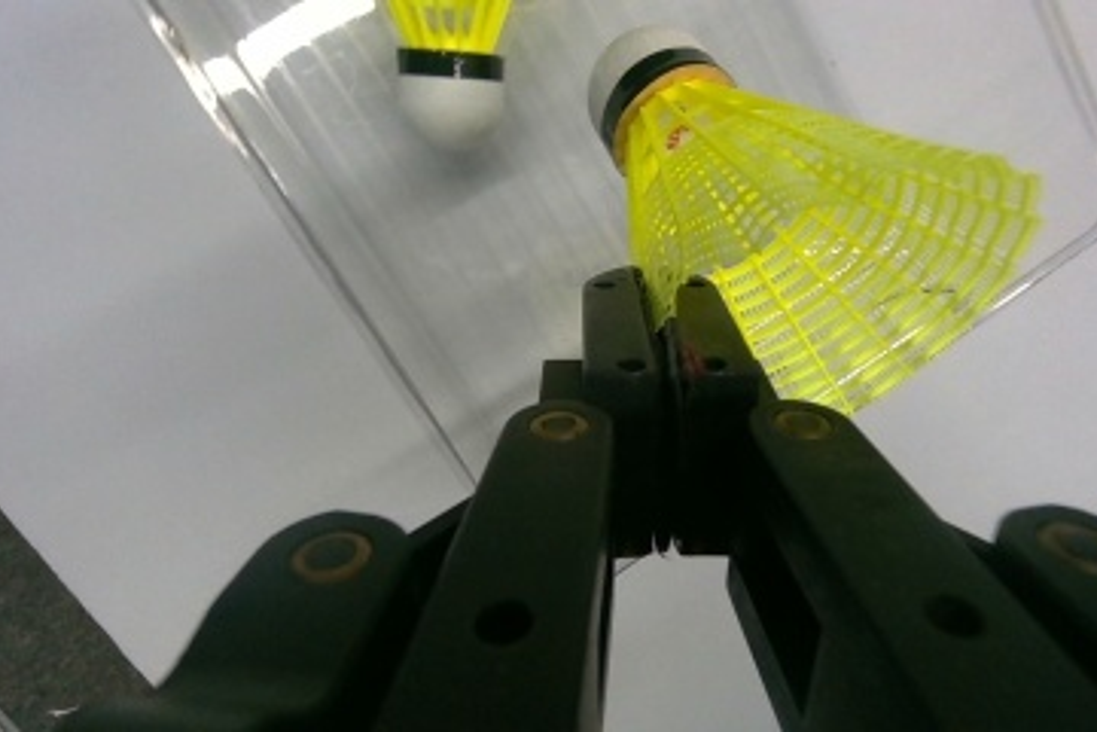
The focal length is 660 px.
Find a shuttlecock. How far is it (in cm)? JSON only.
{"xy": [446, 108], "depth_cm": 16.1}
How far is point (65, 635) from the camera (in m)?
0.18
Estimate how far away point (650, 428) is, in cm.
8.6
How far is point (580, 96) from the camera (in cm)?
19.3
